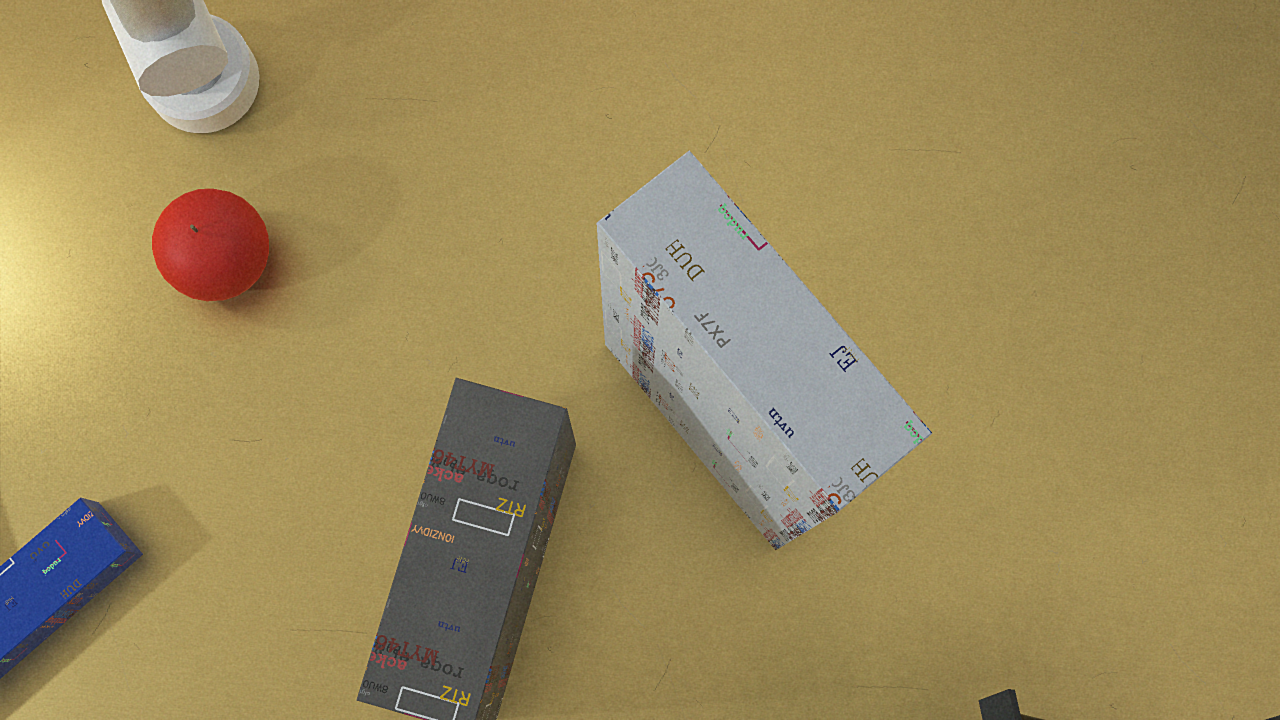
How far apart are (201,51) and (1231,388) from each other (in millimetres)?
728

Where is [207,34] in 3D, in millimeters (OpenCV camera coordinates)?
(-278, -209, 941)

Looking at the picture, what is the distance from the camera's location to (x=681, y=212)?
2.369 feet

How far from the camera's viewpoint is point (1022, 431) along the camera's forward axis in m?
1.009

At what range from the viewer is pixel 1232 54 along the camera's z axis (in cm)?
106.3

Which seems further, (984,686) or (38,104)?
(38,104)

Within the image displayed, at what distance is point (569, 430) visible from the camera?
910 millimetres

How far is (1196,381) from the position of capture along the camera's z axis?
1017 mm

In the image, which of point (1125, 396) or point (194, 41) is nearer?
point (194, 41)

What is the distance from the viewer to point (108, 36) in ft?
3.468

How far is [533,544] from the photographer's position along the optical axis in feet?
2.871

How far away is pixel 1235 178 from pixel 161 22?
73.7 cm

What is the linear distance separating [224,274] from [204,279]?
0.013 metres

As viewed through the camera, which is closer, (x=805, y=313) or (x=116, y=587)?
(x=805, y=313)

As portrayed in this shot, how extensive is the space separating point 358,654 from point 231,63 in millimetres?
415

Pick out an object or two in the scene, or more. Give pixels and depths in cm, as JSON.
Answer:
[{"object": "box", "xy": [471, 557], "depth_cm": 83.0}]

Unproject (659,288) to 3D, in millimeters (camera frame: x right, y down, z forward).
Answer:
(9, -35, 715)

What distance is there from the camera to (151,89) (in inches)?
37.65
